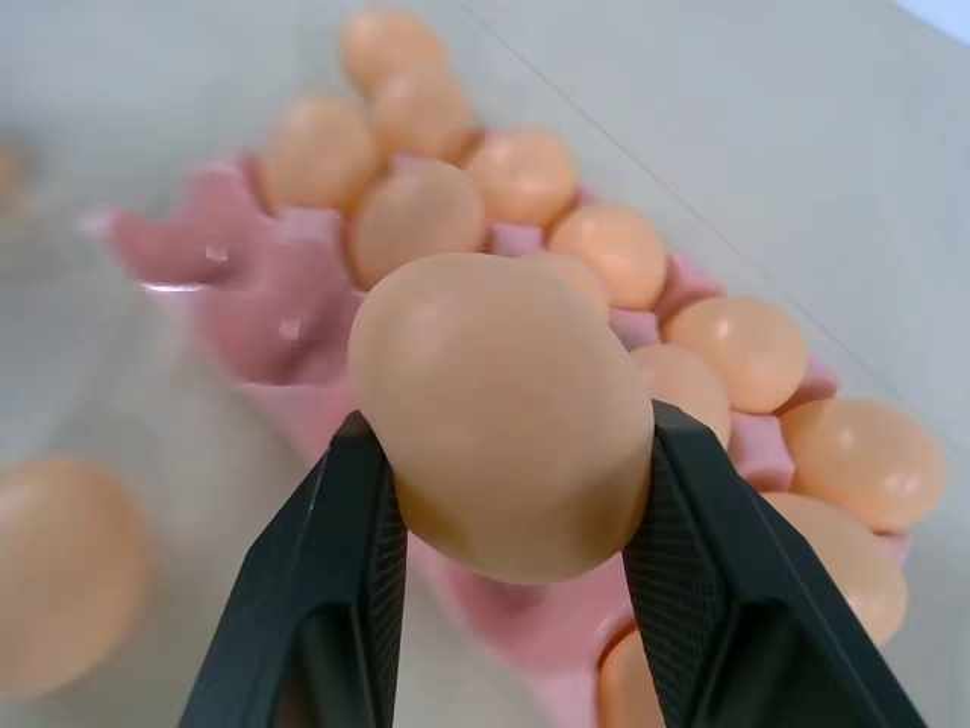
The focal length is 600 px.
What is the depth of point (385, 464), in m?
0.074
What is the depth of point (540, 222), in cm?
19.8
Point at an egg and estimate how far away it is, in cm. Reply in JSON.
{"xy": [503, 401], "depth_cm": 7.1}
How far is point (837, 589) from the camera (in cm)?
6.0
